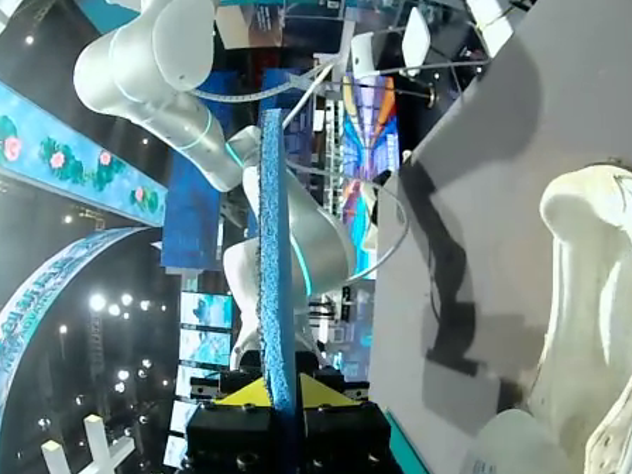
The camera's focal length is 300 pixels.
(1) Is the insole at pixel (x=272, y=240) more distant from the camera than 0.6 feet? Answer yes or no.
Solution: No
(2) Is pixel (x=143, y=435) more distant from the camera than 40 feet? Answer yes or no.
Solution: No
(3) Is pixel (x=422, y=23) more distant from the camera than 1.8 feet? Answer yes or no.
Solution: Yes
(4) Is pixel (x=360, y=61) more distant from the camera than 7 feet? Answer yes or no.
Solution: No
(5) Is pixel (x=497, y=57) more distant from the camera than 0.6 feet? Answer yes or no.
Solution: Yes
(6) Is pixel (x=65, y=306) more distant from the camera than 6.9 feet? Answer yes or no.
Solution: Yes
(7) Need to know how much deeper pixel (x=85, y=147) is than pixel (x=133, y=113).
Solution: Approximately 11 feet
